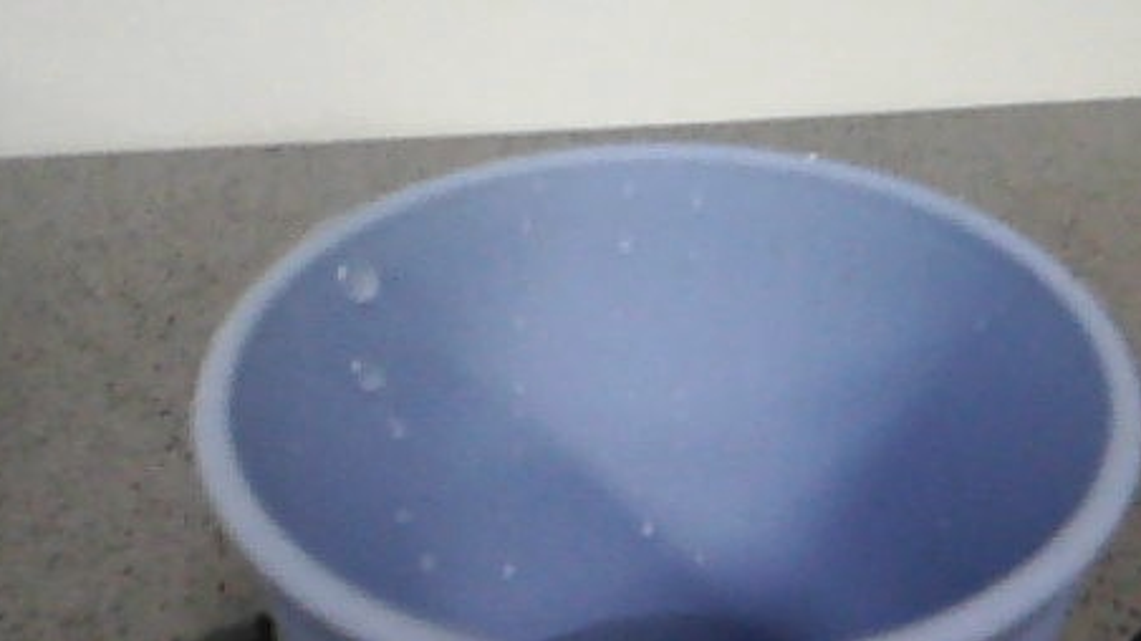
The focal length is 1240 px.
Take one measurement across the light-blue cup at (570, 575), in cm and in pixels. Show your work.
Real span ≈ 6.2 cm
Opposite edges: (263, 575), (1084, 575)
Span in the image = 1084 − 263 = 821 px
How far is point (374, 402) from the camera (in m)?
0.131
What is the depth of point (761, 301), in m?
0.146
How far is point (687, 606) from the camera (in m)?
0.163
